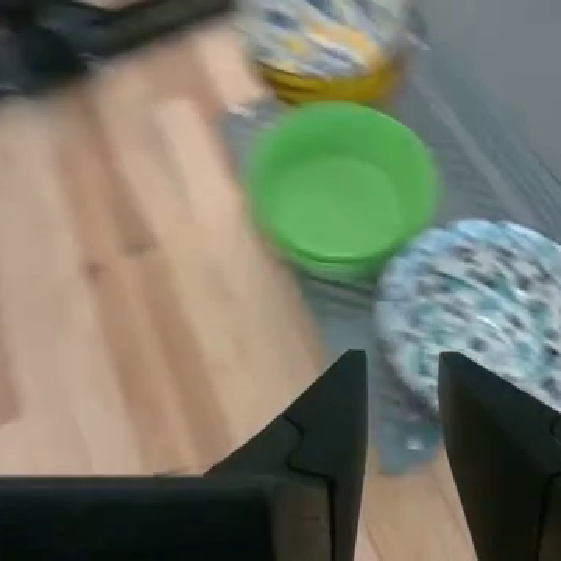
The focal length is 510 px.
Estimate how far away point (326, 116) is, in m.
0.346
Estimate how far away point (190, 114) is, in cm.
60.5
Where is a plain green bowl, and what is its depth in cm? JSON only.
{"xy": [343, 178], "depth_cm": 35.6}
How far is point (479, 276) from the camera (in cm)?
30.6
